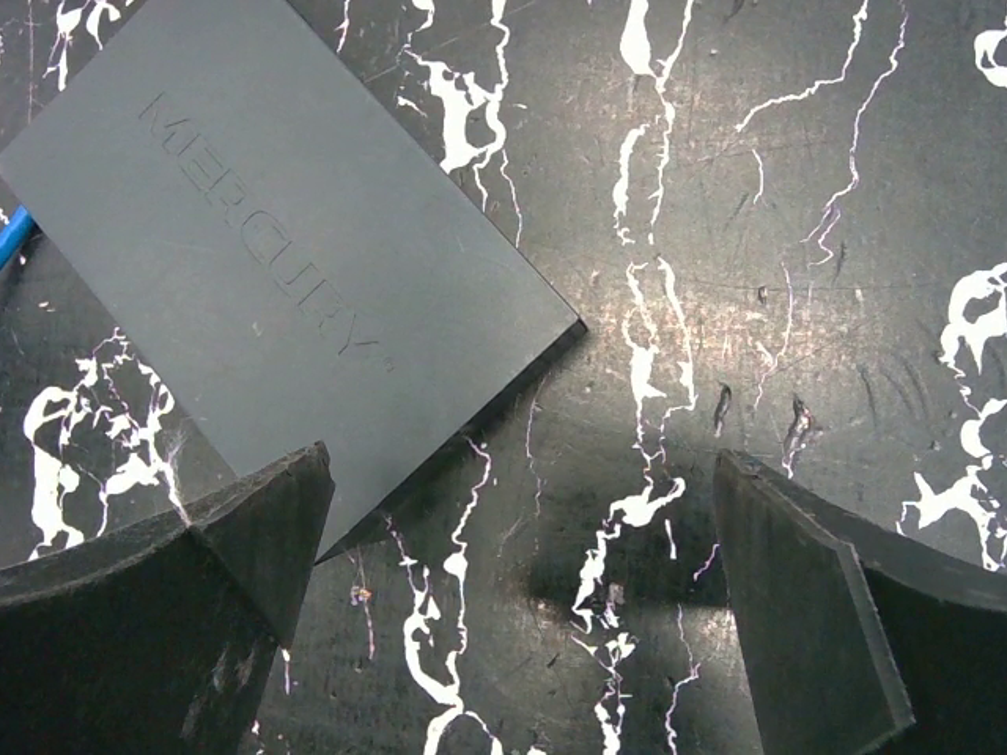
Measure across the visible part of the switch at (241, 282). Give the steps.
Actual size ≈ 9.7 cm
Edges: (153, 366), (403, 131)
Size in the image = √((403 - 153)² + (366 - 131)²) = 343 px
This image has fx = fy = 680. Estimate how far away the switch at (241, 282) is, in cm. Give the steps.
Depth = focal length × actual size / size in the image = 680 × 9.7 / 343 = 19.2 cm
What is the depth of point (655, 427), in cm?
19.7
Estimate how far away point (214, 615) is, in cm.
9.9
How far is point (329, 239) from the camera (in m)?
0.186
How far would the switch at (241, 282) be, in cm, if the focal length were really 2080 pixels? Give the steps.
Depth = focal length × actual size / size in the image = 2080 × 9.7 / 343 = 58.8 cm
